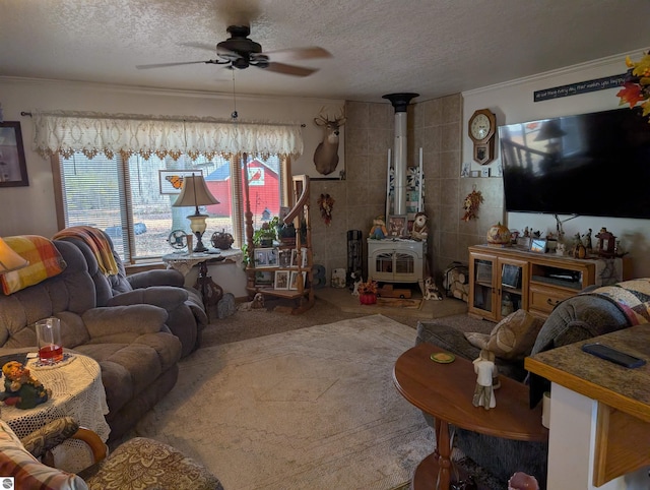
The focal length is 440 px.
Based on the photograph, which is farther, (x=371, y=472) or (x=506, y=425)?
(x=371, y=472)

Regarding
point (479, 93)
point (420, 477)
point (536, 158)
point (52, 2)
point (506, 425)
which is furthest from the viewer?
point (479, 93)

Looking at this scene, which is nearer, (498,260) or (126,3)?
(126,3)

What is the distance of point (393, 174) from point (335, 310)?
198cm

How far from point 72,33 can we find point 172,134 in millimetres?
1809

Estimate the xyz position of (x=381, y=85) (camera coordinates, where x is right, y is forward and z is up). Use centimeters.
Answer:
(59, 465, 166)

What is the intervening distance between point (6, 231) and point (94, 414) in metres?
3.00

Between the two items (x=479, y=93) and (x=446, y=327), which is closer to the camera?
(x=446, y=327)

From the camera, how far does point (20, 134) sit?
4.02 m

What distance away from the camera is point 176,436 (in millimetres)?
2475

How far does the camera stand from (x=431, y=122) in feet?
18.0

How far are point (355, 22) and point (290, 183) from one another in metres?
2.72

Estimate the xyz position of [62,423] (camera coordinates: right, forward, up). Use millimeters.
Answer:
(-924, 1565, -627)

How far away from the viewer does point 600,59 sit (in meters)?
3.69

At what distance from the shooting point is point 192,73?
3.95 m

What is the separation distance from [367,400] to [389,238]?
8.97 ft

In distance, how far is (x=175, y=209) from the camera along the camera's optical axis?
484 cm

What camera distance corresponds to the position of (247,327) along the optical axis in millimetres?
4293

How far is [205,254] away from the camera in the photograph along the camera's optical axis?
4445mm

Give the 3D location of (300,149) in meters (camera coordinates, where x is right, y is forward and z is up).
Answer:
(-0.29, 5.25, 1.12)

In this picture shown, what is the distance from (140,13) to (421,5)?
62.6 inches

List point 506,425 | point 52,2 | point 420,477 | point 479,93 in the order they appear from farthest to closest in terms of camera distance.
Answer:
point 479,93, point 52,2, point 420,477, point 506,425

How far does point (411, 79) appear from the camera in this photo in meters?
4.36
